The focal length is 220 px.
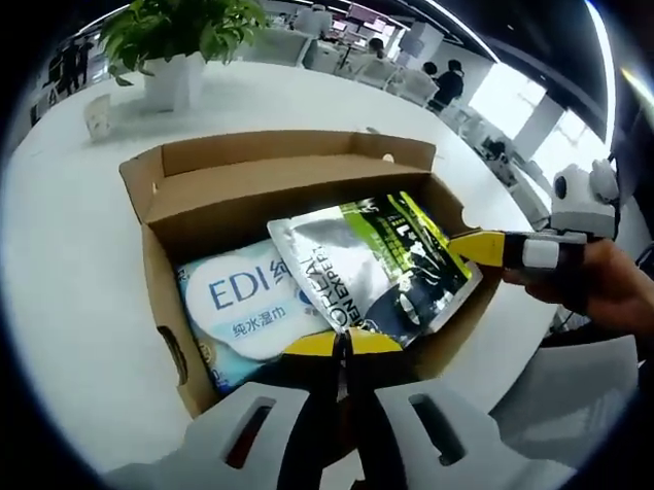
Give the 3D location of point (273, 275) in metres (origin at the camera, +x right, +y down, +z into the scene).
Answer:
(-0.034, 0.019, 0.135)

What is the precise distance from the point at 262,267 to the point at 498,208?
27.47 inches

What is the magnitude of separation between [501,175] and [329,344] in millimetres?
5037

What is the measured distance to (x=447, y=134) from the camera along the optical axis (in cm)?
78.4

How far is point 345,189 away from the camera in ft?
0.595

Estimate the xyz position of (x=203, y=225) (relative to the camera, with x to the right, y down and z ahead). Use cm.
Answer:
(-8.1, -1.2, 12.6)

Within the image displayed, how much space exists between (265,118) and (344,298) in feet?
1.245

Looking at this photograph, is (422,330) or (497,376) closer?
(422,330)

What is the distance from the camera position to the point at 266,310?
4.78 inches

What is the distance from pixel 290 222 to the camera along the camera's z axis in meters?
0.155

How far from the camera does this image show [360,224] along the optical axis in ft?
0.559

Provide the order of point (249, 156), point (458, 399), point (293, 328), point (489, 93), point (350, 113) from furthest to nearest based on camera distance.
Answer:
point (489, 93), point (350, 113), point (249, 156), point (293, 328), point (458, 399)

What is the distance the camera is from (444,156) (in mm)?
559

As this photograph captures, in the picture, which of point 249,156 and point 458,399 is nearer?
point 458,399

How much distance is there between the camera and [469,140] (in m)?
3.239

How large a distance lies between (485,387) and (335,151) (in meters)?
0.420

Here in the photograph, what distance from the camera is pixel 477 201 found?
0.467m

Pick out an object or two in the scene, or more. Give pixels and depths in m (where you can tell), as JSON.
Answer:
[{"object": "silver-green pouch", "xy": [373, 266], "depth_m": 0.153}, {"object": "white worktop", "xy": [69, 276]}]
